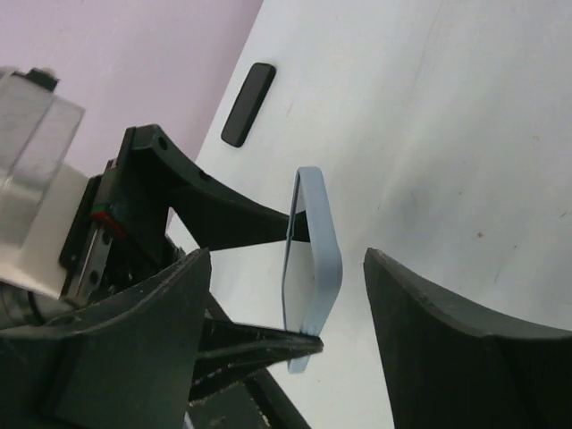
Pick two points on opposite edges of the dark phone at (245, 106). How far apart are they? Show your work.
True size ≈ 14.9 cm
Edge pixels: (229, 143), (266, 64)
Apparent size = √((266 - 229)² + (143 - 64)²) = 87 px
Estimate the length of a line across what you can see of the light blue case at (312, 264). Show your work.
True size ≈ 8.0 cm
Edge pixels: (306, 333), (322, 176)
Apparent size = √((322 - 306)² + (333 - 176)²) = 158 px
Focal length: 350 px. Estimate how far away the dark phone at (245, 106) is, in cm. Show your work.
Depth = focal length · true size / apparent size = 350 · 14.9 / 87 = 59.9 cm
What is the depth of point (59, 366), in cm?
5.3
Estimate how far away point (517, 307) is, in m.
0.250
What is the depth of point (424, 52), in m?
0.367
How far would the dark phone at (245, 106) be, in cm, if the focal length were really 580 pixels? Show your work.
Depth = focal length · true size / apparent size = 580 · 14.9 / 87 = 99.3 cm
